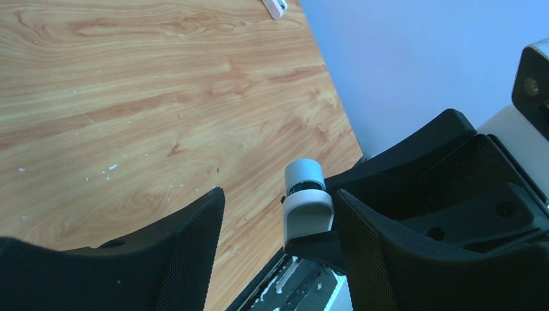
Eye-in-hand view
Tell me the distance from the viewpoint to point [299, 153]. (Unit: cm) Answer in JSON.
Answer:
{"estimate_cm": 54.2}
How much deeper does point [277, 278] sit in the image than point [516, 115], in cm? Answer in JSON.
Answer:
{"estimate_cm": 26.6}
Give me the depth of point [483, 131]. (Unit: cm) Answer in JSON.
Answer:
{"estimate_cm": 16.6}
